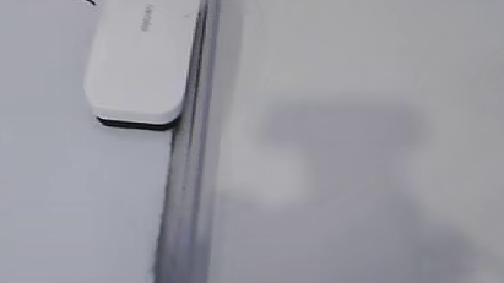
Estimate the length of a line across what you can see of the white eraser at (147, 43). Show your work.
Actual span ≈ 6.2 cm
Endpoints: (95, 34), (191, 51)
Apparent span = √((191 − 95)² + (51 − 34)²) = 97 px
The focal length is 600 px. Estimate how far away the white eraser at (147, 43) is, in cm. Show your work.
Depth = focal length × actual span ÷ apparent span = 600 × 6.2 ÷ 97 = 38.4 cm
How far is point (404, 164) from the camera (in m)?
0.370
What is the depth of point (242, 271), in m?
0.339
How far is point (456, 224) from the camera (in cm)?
35.0
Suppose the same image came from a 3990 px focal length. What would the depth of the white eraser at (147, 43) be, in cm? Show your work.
Depth = focal length × actual span ÷ apparent span = 3990 × 6.2 ÷ 97 = 255.0 cm
